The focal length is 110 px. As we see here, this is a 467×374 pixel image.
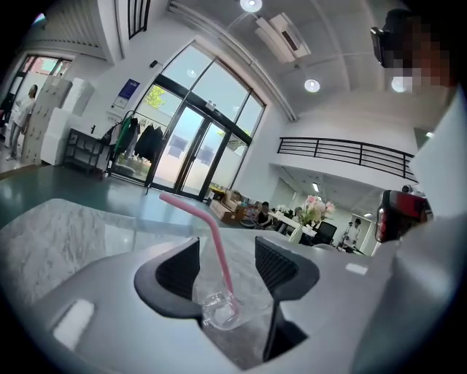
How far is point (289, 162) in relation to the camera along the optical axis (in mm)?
3952

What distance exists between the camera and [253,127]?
394.4 centimetres

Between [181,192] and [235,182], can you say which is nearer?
[181,192]

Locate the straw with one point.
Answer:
[221, 251]

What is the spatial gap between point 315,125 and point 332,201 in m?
4.96

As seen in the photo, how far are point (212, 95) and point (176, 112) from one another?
126.1 centimetres

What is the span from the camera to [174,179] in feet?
9.27

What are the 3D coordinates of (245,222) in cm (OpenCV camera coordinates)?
(45.7, 116.7, 331.7)

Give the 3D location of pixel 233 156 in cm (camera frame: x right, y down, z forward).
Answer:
(7.8, -99.7, 377.6)

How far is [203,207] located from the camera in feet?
10.06

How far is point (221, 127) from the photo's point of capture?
3209mm

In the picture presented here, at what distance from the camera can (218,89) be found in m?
2.78

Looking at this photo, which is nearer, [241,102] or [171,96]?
[171,96]

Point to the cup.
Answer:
(220,308)

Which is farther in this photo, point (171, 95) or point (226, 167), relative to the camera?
point (226, 167)

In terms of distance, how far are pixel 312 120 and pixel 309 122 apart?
0.14 meters

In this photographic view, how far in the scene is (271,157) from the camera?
453.9 centimetres

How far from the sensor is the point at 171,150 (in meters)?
2.58

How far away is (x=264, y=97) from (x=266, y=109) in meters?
0.48
